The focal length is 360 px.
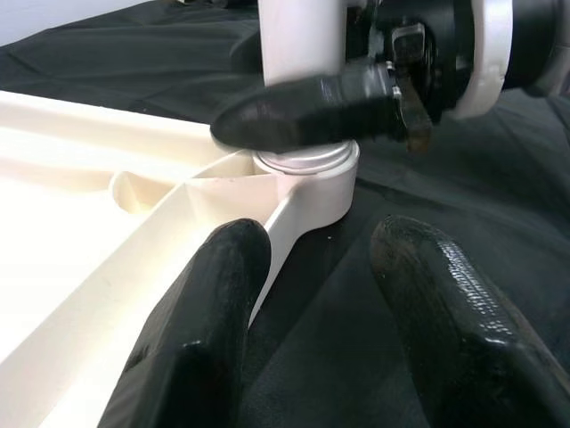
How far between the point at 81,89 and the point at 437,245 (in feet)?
1.05

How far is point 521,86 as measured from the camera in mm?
137

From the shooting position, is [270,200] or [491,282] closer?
[491,282]

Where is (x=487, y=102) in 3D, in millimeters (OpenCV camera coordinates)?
(74, -42, 135)

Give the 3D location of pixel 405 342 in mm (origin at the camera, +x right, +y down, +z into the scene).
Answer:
(26, 29, 82)

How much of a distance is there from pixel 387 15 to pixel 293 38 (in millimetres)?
34

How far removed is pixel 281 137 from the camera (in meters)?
0.14

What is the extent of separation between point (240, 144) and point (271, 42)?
41 millimetres

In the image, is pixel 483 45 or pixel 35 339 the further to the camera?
pixel 483 45

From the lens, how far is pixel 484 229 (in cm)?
16.6

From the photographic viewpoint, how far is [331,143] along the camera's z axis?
0.445 ft

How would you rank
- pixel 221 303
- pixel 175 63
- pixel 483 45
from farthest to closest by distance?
1. pixel 175 63
2. pixel 483 45
3. pixel 221 303

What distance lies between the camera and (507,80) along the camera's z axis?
0.13 m

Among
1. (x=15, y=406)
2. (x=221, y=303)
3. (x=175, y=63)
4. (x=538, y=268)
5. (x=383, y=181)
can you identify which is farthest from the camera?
(x=175, y=63)

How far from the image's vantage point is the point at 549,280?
0.14 meters

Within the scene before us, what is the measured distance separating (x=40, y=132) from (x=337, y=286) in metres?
0.21

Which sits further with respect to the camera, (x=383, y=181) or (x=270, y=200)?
(x=383, y=181)

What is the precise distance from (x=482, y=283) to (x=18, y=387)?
0.12 meters

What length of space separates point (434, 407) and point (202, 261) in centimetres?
5.1

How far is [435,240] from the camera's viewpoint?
7.2cm

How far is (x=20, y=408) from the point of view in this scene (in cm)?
9.7

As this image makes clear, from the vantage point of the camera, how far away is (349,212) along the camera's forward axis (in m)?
0.18

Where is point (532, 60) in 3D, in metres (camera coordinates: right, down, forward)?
(0.084, -0.053, 0.125)
